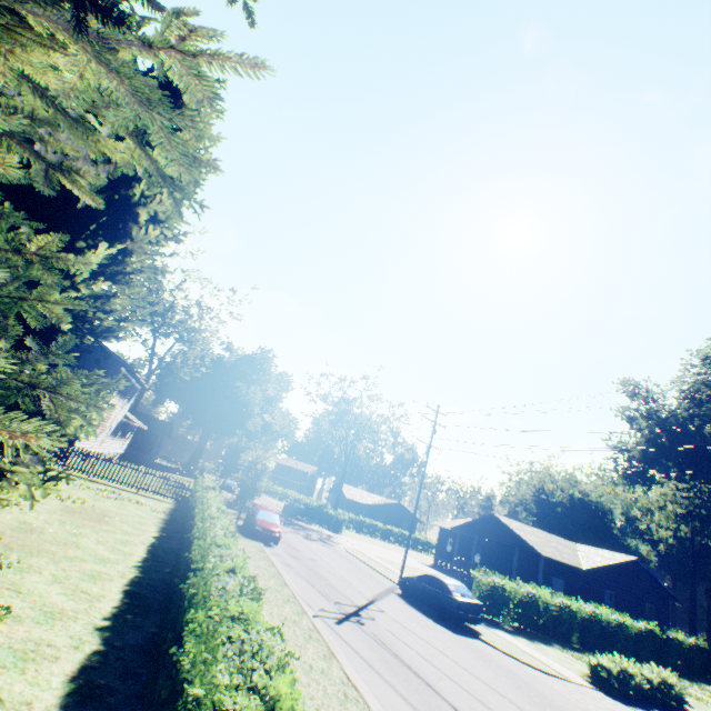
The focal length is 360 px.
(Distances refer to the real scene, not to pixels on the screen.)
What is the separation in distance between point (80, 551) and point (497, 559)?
3806 cm

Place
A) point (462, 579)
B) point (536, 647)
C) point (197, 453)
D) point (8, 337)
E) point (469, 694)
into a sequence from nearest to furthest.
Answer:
1. point (8, 337)
2. point (469, 694)
3. point (536, 647)
4. point (462, 579)
5. point (197, 453)

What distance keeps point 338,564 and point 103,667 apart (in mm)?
18306

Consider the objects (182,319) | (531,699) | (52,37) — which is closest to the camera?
(52,37)

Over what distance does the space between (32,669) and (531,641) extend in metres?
21.9

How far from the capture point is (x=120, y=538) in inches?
510

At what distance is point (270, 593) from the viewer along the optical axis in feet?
39.2

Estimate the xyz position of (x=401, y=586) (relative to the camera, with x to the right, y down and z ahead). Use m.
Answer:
(2.57, 12.84, 19.80)

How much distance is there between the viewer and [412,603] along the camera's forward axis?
18.2 m

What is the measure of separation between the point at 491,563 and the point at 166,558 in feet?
117

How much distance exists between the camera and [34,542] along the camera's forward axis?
9969 mm

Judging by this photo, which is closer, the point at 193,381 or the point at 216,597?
the point at 216,597

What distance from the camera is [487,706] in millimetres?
9141

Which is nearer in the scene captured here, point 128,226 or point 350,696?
point 350,696

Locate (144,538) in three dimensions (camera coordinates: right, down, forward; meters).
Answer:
(-8.27, 7.18, 13.97)

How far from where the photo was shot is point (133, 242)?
11.9 metres

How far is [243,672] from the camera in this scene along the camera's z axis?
3.81 meters

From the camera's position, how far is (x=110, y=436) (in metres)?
35.4

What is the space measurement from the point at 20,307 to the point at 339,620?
1287 cm

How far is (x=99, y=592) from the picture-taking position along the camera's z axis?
832 centimetres

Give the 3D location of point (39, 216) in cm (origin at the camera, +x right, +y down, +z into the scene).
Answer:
(-893, -394, 1004)

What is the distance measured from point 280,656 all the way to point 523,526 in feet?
116

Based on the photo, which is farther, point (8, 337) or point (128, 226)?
point (128, 226)
